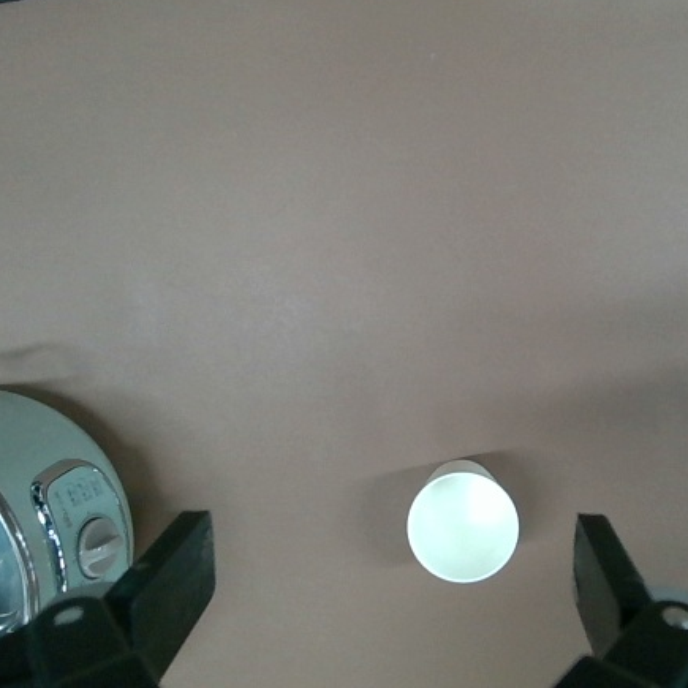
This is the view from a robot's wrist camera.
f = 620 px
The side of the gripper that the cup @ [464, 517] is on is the right.
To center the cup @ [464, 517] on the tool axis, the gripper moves 0.032 m right and 0.100 m down.
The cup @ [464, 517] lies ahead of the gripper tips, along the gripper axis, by 0.250 m.
